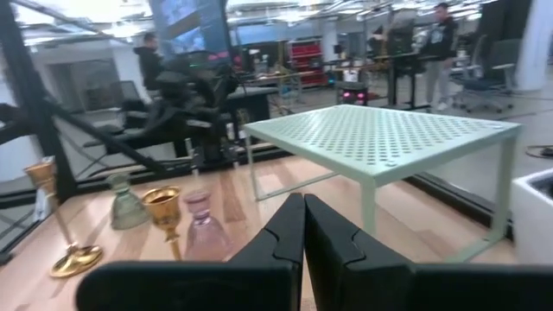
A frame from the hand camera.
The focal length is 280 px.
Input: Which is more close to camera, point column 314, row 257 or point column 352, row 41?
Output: Point column 314, row 257 is the nearer one.
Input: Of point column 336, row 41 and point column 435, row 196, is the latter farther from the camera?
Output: no
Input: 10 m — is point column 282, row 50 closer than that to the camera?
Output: yes
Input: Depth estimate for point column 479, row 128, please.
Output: 0.32 m, roughly.
